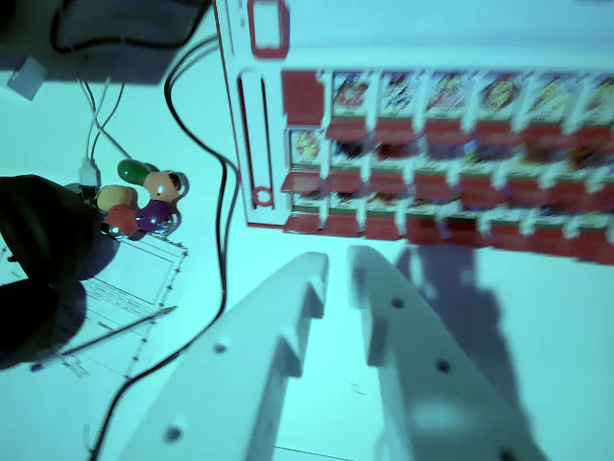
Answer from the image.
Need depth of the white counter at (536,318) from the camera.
26.0 cm

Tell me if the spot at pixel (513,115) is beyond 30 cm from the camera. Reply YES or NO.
NO

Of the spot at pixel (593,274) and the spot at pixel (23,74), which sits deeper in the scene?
The spot at pixel (23,74)

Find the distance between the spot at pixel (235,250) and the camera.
30.3 cm

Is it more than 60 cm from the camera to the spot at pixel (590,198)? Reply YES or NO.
NO

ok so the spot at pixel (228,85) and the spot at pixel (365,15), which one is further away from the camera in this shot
The spot at pixel (228,85)

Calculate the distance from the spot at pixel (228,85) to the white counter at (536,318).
29.0 cm

